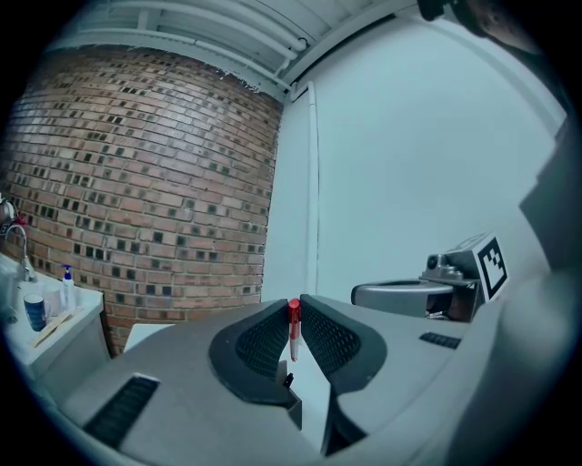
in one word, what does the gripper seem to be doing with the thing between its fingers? holding
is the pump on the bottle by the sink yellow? no, the pump on that bottle is blue.
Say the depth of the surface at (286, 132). 88.4 centimetres
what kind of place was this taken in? it's an indoor room with a brick wall, a white wall and a sink counter off to the left.
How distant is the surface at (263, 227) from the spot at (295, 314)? 75.8 centimetres
